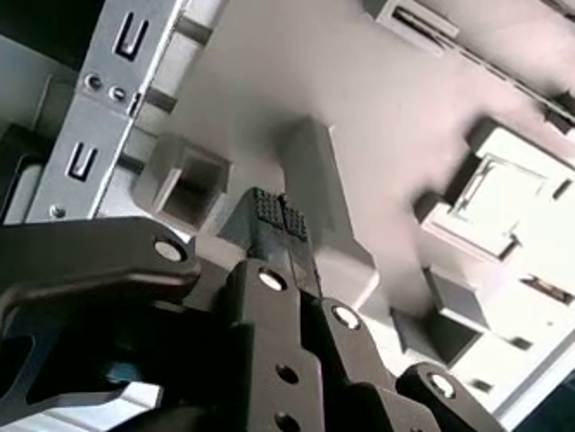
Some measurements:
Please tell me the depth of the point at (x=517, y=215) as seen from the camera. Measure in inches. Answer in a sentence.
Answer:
That's 15.0 in.
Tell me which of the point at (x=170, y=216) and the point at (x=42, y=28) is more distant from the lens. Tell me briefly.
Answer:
Looks like the point at (x=170, y=216).
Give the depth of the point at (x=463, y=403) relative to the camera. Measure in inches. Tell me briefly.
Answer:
Roughly 4.8 in.
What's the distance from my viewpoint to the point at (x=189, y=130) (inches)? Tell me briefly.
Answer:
Roughly 14.3 in.
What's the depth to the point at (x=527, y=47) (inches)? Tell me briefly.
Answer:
13.9 in.
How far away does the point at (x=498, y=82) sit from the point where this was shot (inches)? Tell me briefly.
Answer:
14.2 in.
